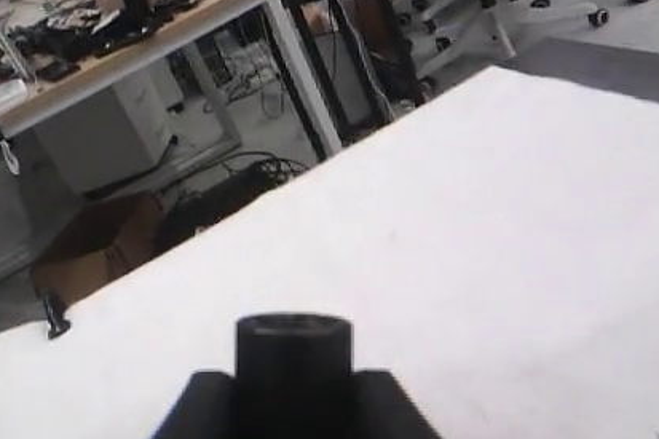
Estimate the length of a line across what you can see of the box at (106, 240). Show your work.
Real size: about 39.5 cm
Opposite edges: (33, 283), (160, 210)
Apparent size = sqrt((160 - 33)^2 + (283 - 210)^2) = 146 px
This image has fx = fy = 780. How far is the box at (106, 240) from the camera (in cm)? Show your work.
Depth = focal length * real size / apparent size = 780 * 39.5 / 146 = 211.0 cm
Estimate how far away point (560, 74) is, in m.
0.750
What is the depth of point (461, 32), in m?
2.733
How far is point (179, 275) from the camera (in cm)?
72.5
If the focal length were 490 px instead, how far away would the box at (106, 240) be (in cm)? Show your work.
Depth = focal length * real size / apparent size = 490 * 39.5 / 146 = 132.6 cm
